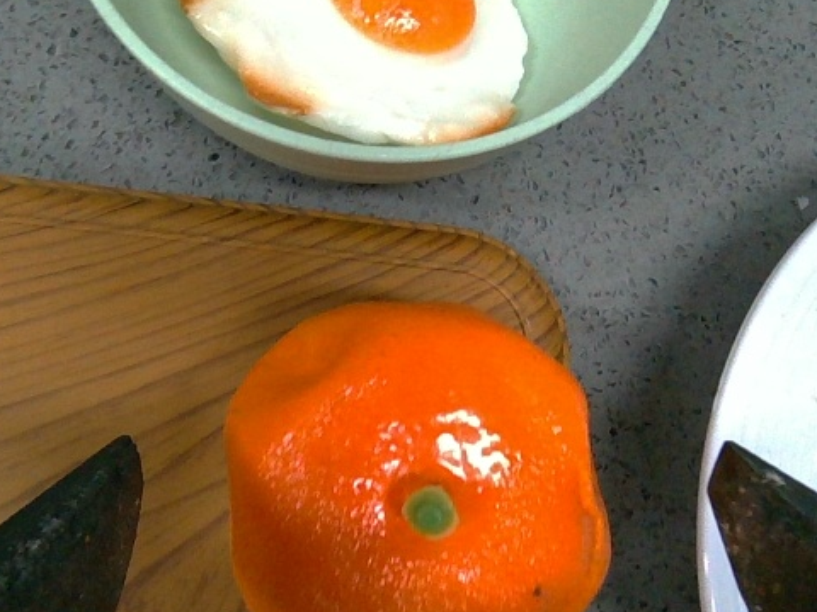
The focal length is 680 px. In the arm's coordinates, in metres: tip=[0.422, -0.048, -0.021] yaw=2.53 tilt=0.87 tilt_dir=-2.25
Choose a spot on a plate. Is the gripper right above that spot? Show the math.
Plate: at (809, 395)
Going straight down, the gripper lands at: (423, 466)
Offset right in the image ~ 0.100 m
Offset up in the image ~ 0.025 m
Image right, in the arm's axes = (cos(yaw), sin(yaw)) = (cos(2.53), sin(2.53)) = (-0.819, 0.574)
Image up, in the arm's axes = (-sin(yaw), cos(yaw)) = (-0.574, -0.819)
Move = offset right * image right + offset up * image up = 0.100 * (-0.819, 0.574) + 0.025 * (-0.574, -0.819) = (-0.096, 0.037) m
Target = tip + move = (0.422, -0.048) + (-0.096, 0.037) = (0.326, -0.011) m
Distance to move = sqrt((-0.096)**2 + 0.037**2) = 0.103 m
Lined up (within 0.02 m)? 0.103 >= 0.02, so no
